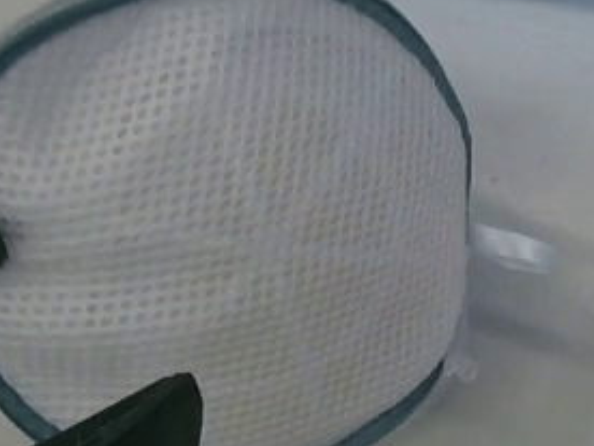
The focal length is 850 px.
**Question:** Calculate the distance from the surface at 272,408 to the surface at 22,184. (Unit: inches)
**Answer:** 3.9 inches

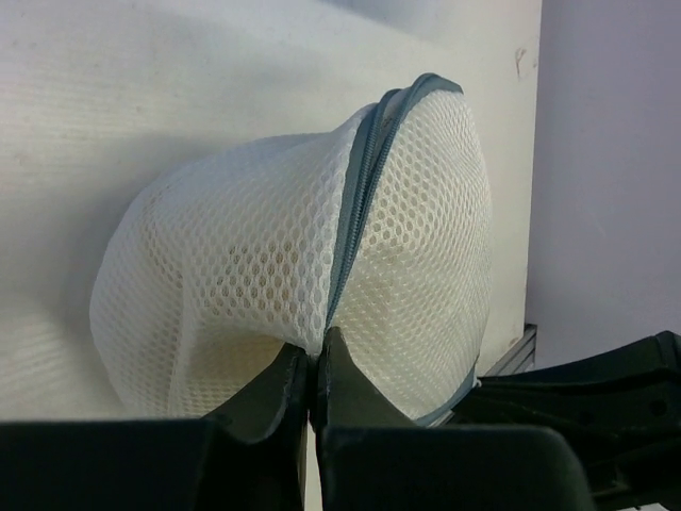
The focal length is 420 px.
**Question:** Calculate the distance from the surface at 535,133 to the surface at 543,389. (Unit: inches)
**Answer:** 22.8 inches

